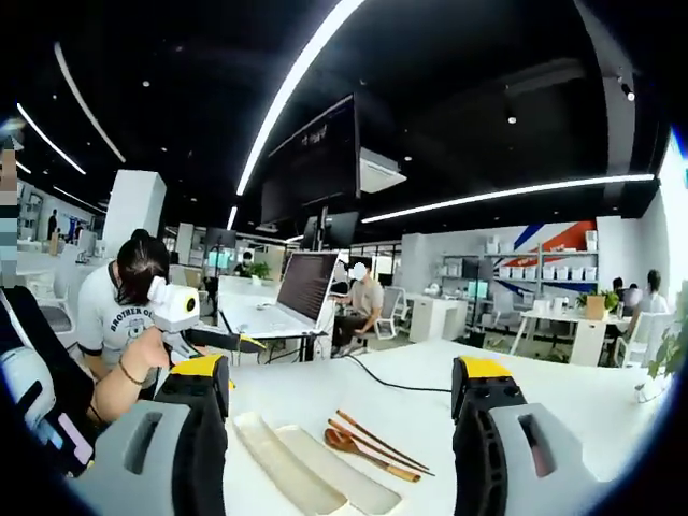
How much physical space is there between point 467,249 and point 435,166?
9.276ft

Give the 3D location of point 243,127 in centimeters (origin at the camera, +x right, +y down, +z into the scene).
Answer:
(-136.2, -181.1, 257.2)

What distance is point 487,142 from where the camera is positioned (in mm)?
2294

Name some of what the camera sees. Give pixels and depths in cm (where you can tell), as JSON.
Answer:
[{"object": "open laptop", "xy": [306, 290], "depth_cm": 75.9}, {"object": "case", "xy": [311, 476]}]

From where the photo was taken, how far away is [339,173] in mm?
611

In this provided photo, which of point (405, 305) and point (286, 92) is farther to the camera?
point (405, 305)

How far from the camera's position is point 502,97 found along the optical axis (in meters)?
1.449

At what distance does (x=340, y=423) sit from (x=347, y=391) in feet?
0.465

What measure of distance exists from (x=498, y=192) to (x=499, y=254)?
183.5 cm

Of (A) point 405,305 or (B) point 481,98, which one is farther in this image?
(A) point 405,305

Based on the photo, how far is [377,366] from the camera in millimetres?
688

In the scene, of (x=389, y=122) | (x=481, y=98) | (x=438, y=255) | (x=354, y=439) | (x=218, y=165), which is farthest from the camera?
(x=438, y=255)

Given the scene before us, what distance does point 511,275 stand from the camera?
12.998 feet

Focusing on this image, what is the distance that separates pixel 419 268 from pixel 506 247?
2.334 metres

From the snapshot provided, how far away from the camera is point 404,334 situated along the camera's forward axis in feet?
12.230

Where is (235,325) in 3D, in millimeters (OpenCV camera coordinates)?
(-301, 195, 578)

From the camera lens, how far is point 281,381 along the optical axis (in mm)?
510

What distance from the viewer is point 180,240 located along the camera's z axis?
4.674 metres
